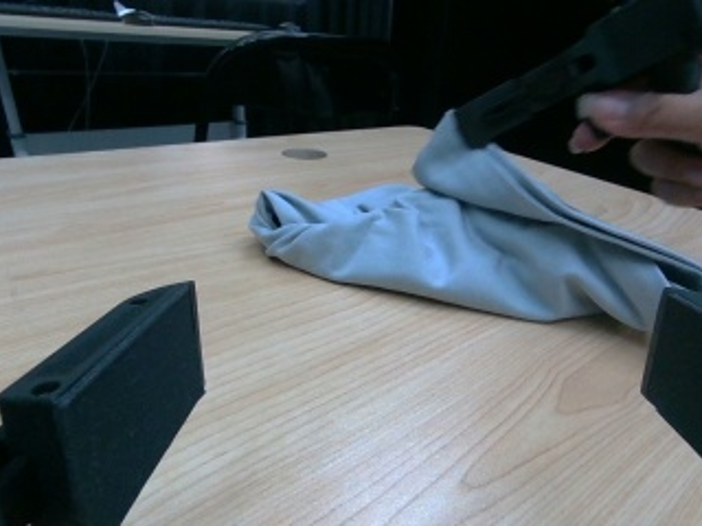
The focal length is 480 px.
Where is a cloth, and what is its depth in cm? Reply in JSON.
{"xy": [474, 242], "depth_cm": 26.8}
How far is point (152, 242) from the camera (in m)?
0.298
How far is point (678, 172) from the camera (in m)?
0.238
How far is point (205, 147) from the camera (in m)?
0.512
